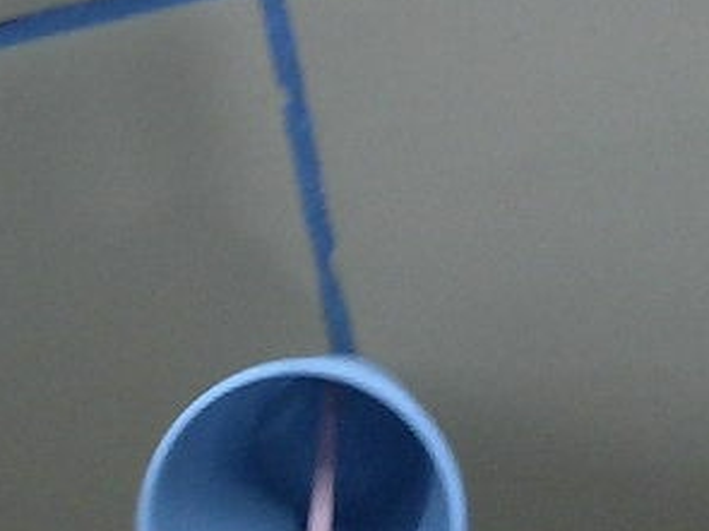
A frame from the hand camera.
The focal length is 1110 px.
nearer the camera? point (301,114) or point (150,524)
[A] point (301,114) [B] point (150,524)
[B] point (150,524)
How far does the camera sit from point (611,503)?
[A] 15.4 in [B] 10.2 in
[A] 15.4 in
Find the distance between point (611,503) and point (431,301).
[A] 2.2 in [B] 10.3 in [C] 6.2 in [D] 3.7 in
[D] 3.7 in
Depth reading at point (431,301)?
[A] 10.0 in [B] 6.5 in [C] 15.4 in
[C] 15.4 in
